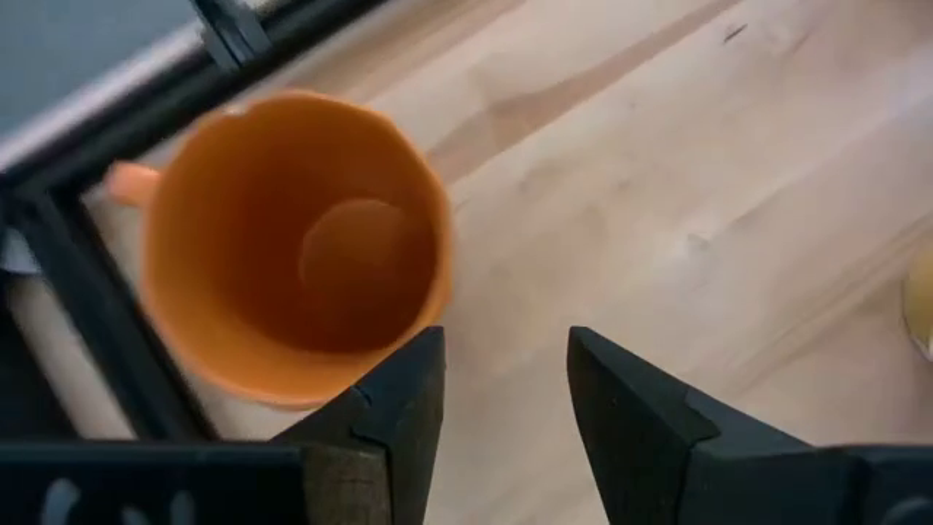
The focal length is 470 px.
A tight bounding box around the orange mug at pixel (292, 248) must grow to also include the black frame rail at pixel (88, 292). Which side edge has to be pushed outward, the left or right one?
Left.

From the camera's view, the space between the black frame rail at pixel (88, 292) and the orange mug at pixel (292, 248) lies on which side of the black frame rail at pixel (88, 292), left or right?
Right.

